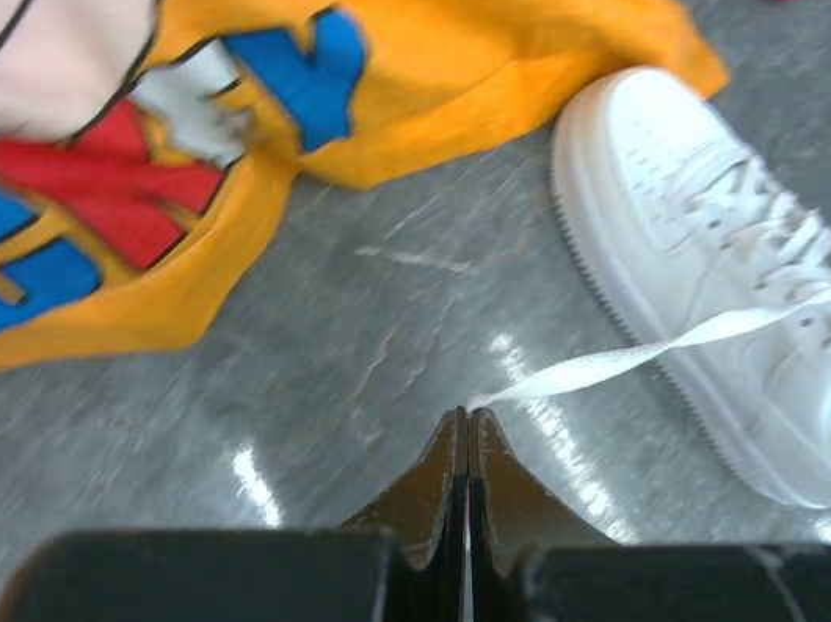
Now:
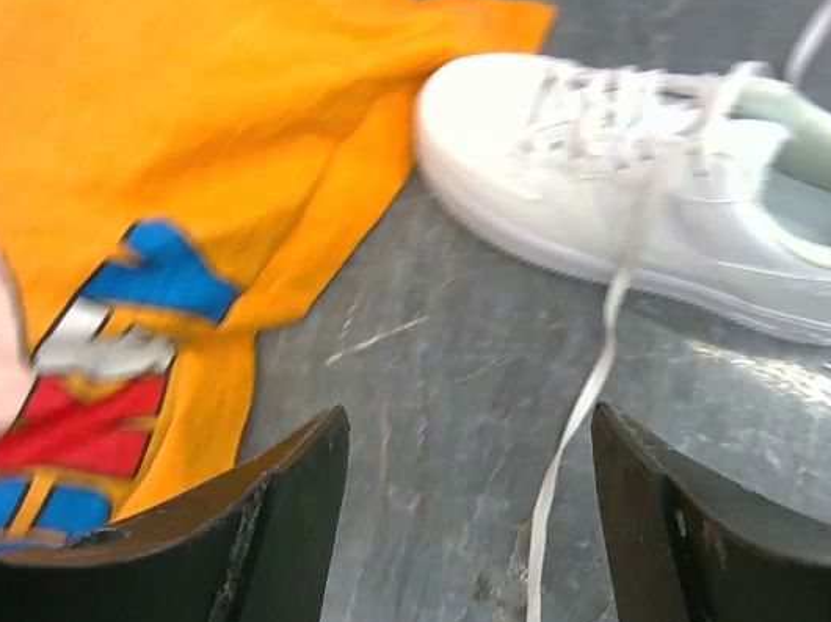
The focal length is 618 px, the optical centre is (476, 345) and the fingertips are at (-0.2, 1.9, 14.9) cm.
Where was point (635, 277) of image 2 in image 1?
[670, 356]
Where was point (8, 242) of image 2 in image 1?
out of view
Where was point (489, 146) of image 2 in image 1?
[653, 176]
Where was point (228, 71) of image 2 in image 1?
out of view
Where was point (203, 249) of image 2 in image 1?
[363, 78]
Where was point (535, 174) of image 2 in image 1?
[675, 231]
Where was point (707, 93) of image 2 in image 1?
out of view
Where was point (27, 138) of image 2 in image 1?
out of view
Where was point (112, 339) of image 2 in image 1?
[224, 110]
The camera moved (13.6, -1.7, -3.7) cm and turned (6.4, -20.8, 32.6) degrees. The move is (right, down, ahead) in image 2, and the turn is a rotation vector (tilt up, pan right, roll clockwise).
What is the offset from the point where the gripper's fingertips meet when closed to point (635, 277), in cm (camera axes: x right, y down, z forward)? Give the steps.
In image 1: (670, 356)
Lens distortion: small
With the camera's turn undone = (670, 356) rotated by (-6.4, 20.8, -32.6) degrees = (937, 232)
Shift in x = 937 - 635 = 302 px
Pixels from centre = 937 - 476 = 461 px
Depth = (focal length * move right - pixels from centre * move ahead) / shift = (618 * 13.6 - 461 * (-3.7)) / 302 = (8404.8 - (-1705.7)) / 302 = 10110.5 / 302 = 33.5 cm
Right of the camera = (x - centre x) * depth / focal length = (635 - 476) * 33.5 / 618 = 8.6 cm
Down from the camera = (y - centre y) * depth / focal length = (277 - 345) * 33.5 / 618 = -3.7 cm
From the fingertips = (right, down, depth) - fingertips = (8.6, -3.7, 33.5) - (-0.2, 1.9, 14.9) = (8.8, -5.6, 18.6) cm
Is that point where the fingertips would close? no
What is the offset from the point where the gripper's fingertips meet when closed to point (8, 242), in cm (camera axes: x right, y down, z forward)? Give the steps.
In image 1: out of view, so can't triangulate
Depth by eye ≈ 26.3 cm
Right of the camera ≈ -20.2 cm
Down from the camera ≈ -4.5 cm
From the fingertips = (right, down, depth) - fingertips = (-20.2, -4.5, 26.3) - (-0.2, 1.9, 14.9) = (-20.0, -6.4, 11.4) cm
Is that point where the fingertips would close? no
